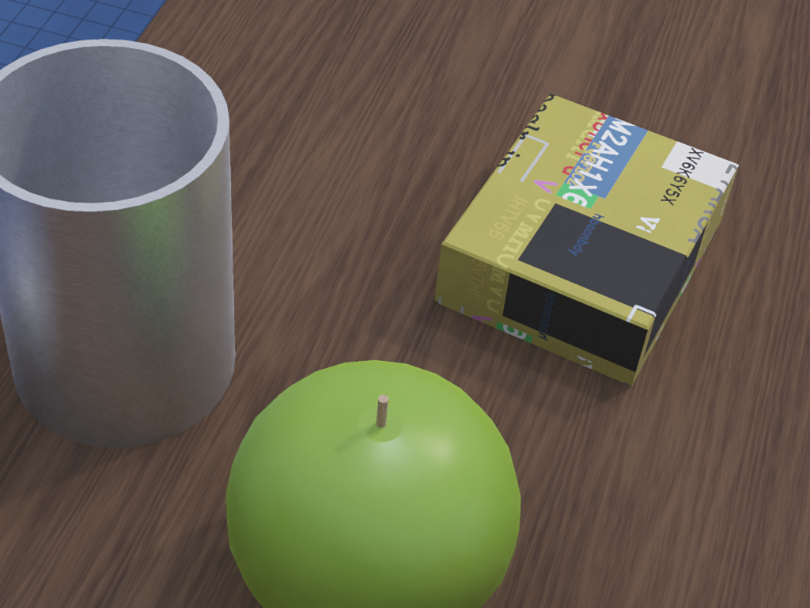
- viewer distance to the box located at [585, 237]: 48.3cm.
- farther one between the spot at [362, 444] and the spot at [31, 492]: The spot at [31, 492].
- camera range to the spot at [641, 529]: 44.4cm.
